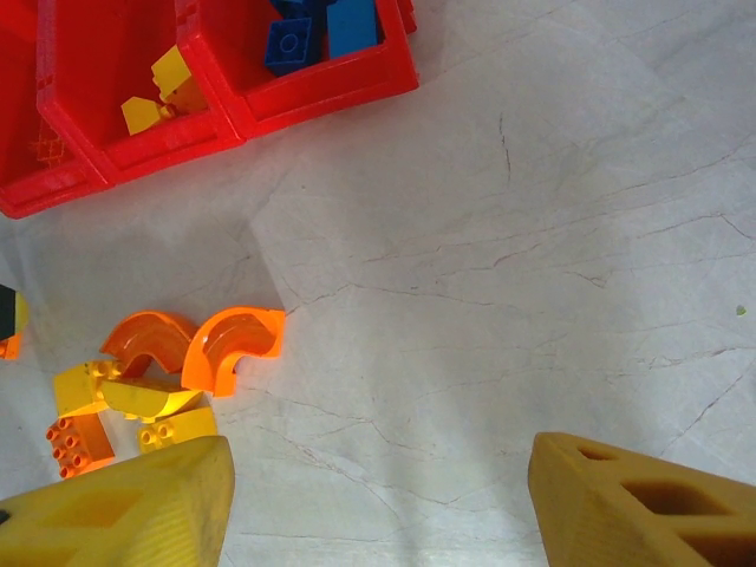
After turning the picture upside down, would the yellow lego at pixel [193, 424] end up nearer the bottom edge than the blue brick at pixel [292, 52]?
no

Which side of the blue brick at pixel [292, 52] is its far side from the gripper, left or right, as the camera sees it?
left

